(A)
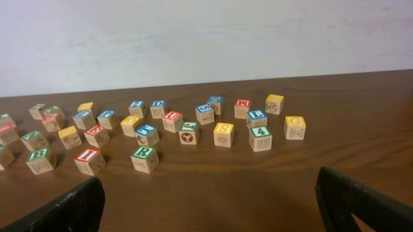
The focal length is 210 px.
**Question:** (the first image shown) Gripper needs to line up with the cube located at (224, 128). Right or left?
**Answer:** Right

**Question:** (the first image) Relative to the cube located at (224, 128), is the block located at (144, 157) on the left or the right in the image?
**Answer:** Left

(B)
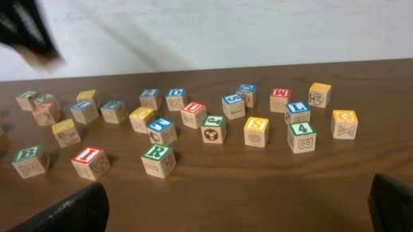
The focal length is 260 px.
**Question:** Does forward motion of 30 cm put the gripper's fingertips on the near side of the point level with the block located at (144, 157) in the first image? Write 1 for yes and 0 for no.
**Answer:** 0

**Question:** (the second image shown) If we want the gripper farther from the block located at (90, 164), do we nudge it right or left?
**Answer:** Right

